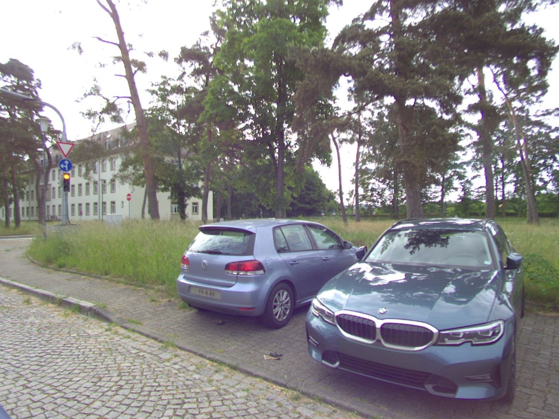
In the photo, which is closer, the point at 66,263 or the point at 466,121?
the point at 66,263

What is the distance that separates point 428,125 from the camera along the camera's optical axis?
9140mm

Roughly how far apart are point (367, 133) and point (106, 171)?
5942cm

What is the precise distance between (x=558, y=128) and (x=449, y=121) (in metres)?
46.5

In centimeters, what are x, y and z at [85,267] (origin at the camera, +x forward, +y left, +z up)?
(907, 491, -143)

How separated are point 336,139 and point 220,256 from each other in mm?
4718

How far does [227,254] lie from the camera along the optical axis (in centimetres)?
481

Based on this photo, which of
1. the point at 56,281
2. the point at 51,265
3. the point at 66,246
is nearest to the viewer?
the point at 56,281

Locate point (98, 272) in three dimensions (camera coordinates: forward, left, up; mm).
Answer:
(8676, 4371, -1487)

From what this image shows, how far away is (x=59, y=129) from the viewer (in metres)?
35.5

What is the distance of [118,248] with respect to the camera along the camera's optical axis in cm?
908

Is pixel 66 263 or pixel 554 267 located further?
pixel 66 263

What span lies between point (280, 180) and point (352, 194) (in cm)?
2994

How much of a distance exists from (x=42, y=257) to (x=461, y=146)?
41.5 ft

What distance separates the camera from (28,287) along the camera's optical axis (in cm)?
773

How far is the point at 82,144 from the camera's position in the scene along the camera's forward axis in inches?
814

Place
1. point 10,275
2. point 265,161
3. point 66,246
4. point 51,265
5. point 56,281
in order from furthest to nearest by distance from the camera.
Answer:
1. point 265,161
2. point 66,246
3. point 51,265
4. point 10,275
5. point 56,281

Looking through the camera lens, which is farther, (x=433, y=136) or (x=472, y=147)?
(x=472, y=147)

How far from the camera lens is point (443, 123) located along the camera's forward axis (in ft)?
30.1

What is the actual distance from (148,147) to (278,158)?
8.43 m

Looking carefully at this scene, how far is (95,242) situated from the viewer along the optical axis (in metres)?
9.94

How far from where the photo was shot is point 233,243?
5227 millimetres

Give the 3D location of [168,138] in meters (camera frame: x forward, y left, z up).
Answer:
(31.53, 9.74, 6.03)
